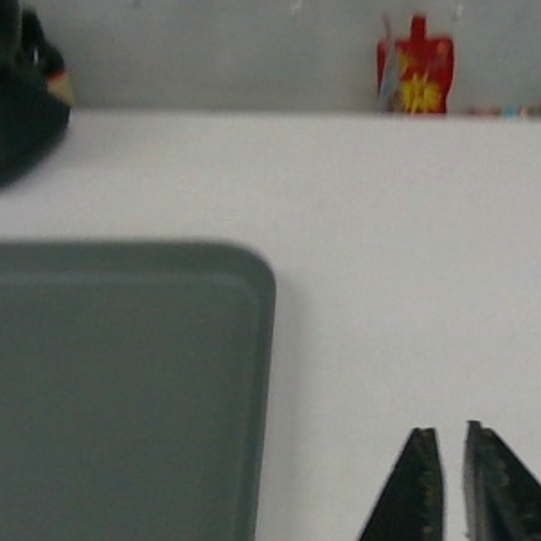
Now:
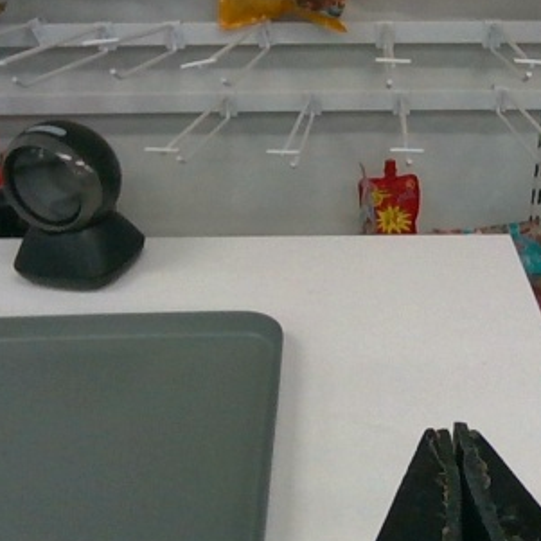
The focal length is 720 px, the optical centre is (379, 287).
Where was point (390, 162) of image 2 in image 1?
[419, 19]
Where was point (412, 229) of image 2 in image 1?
[442, 107]
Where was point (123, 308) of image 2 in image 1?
[29, 228]
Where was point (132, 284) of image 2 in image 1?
[47, 185]
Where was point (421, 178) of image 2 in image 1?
[457, 41]
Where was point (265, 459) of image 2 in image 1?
[241, 538]
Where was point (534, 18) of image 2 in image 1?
out of view
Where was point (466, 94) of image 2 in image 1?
out of view
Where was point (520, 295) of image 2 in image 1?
out of view
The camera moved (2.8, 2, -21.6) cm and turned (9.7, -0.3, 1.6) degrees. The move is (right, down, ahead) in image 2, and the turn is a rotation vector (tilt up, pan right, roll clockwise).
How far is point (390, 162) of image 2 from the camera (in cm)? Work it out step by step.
In image 1: (419, 19)
Lens distortion: small
Corrected for the turn = (419, 19) rotated by (-9.7, 0.3, -1.6) degrees = (415, 150)
Parallax in x = 415 - 390 = 25 px
Pixels from centre = 415 - 379 = 36 px
Depth = (focal length * move right - pixels from centre * move ahead) / parallax = (720 * 2.8 - 36 * (-21.6)) / 25 = (2016 - (-777.6)) / 25 = 2793.6 / 25 = 111.7 cm
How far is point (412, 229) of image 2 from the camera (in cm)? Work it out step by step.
In image 1: (442, 107)
Lens distortion: small
Corrected for the turn = (442, 107) rotated by (-9.7, 0.3, -1.6) degrees = (441, 231)
Parallax in x = 441 - 412 = 29 px
Pixels from centre = 441 - 379 = 62 px
Depth = (focal length * move right - pixels from centre * move ahead) / parallax = (720 * 2.8 - 62 * (-21.6)) / 29 = (2016 - (-1339.2)) / 29 = 3355.2 / 29 = 115.7 cm
